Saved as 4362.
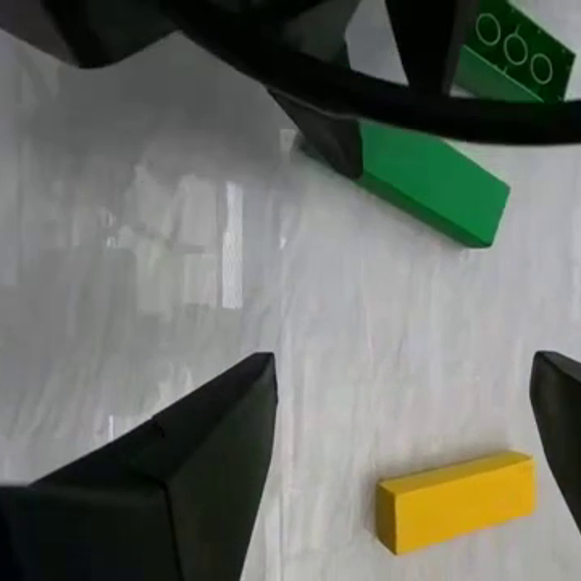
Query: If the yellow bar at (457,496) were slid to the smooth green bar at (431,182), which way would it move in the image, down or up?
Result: up
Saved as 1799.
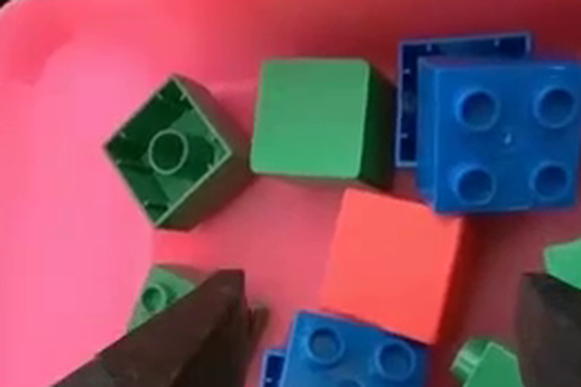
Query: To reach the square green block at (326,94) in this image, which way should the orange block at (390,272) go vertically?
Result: up
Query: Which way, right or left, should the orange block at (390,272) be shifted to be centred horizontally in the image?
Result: left
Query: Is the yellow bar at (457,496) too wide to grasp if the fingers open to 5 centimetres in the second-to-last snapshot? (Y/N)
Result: N
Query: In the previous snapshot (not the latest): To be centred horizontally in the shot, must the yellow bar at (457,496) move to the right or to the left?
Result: left
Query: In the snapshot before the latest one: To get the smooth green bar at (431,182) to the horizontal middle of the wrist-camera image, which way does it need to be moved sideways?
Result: left
